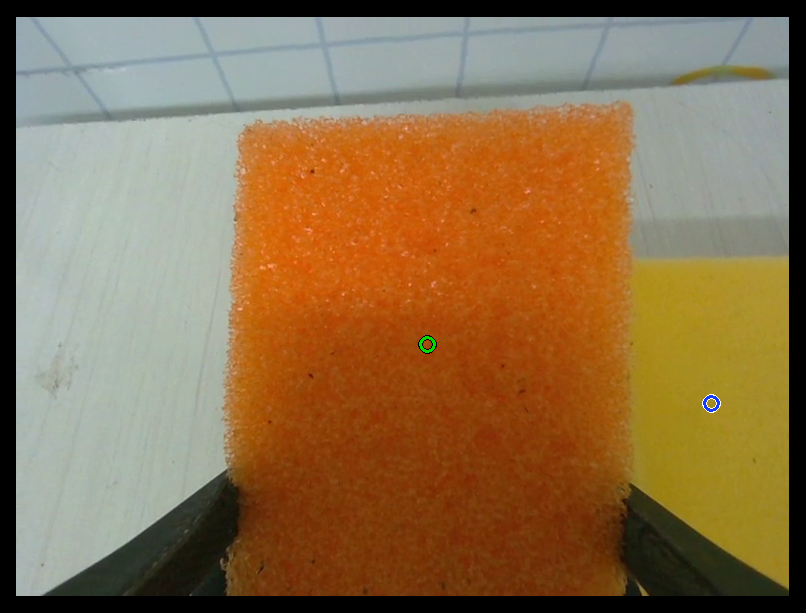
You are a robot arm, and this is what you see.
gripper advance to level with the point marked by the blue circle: 21 mm
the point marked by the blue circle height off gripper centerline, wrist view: up 3 mm
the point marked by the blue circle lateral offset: right 71 mm
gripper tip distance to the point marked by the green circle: 36 mm
